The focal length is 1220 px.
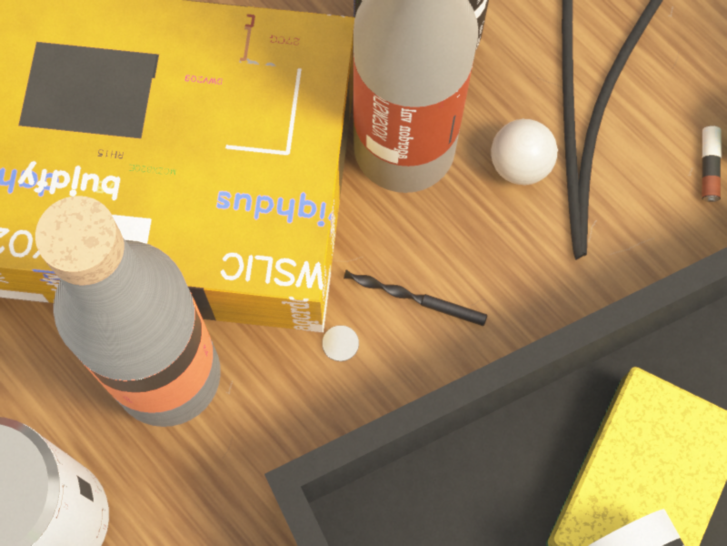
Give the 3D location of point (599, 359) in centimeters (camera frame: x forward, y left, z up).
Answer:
(67.6, -13.1, -4.8)

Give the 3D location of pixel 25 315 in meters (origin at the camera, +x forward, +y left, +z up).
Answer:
(0.684, 0.190, -0.024)

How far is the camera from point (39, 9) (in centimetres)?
67.4

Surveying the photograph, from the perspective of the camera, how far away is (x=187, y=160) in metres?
0.65

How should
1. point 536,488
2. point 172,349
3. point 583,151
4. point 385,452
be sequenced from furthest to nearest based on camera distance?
1. point 583,151
2. point 536,488
3. point 385,452
4. point 172,349

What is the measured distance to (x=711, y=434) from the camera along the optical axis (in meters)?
0.63

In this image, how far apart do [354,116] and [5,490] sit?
0.886 feet

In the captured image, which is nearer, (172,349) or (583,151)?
(172,349)

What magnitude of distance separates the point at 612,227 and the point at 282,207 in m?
0.20

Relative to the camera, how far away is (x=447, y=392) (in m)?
0.60

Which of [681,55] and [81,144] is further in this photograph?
[681,55]

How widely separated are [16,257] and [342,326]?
179 millimetres

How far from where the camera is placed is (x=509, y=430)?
664 millimetres

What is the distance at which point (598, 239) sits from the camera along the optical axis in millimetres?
701

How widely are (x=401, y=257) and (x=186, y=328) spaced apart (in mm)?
182

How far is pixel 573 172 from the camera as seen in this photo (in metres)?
0.71

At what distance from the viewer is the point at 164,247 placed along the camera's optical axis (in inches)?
24.89
